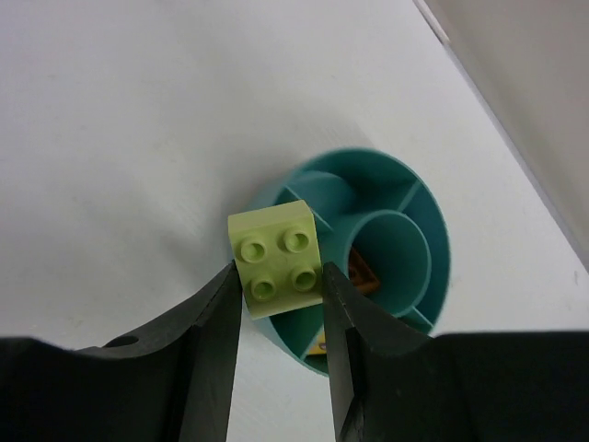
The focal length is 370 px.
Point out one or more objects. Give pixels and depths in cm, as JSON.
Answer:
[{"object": "brown lego", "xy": [365, 277], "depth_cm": 26.4}, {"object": "round teal tub", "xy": [437, 233], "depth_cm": 27.0}, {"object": "pale yellow-green lego", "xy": [278, 261], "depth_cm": 13.6}]

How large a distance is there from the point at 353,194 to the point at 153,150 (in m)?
0.17

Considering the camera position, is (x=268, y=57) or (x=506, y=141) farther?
(x=506, y=141)

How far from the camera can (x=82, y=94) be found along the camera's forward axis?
258 millimetres

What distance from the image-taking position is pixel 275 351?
1.000 feet

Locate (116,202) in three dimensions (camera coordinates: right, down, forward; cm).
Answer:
(-13.1, -1.6, 26.3)

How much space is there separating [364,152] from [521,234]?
30.6cm

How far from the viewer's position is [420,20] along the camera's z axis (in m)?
0.39

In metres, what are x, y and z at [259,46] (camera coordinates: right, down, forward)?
(-0.032, -0.153, 0.312)

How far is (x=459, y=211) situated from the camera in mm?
397

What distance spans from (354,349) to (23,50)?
30.0 centimetres

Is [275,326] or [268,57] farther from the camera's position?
[268,57]

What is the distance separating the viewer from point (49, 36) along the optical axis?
0.825 feet

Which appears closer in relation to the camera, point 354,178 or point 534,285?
point 354,178

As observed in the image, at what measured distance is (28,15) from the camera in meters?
0.25

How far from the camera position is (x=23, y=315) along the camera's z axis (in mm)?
237

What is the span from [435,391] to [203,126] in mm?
285

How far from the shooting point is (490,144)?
1.383 feet
